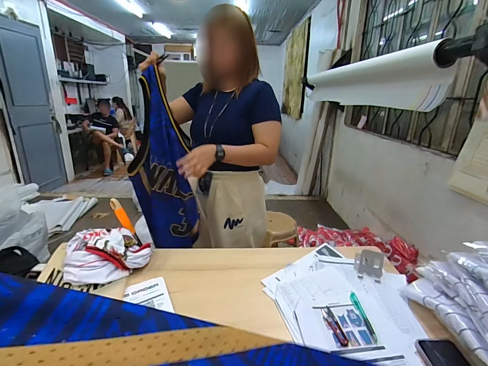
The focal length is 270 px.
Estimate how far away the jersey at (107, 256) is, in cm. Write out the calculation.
Edges: (64, 258), (152, 254)
Actual size parallel to the image plane ≈ 26.2 cm
Apparent size = √((152 - 64)² + (258 - 254)²) = 88 px
Depth = focal length × actual size / apparent size = 270 × 26.2 / 88 = 80.4 cm
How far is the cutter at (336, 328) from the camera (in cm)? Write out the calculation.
Edges: (323, 307), (346, 347)
Actual size parallel to the image plane ≈ 10.4 cm
Apparent size = √((346 - 323)² + (347 - 307)²) = 46 px
Depth = focal length × actual size / apparent size = 270 × 10.4 / 46 = 61.0 cm
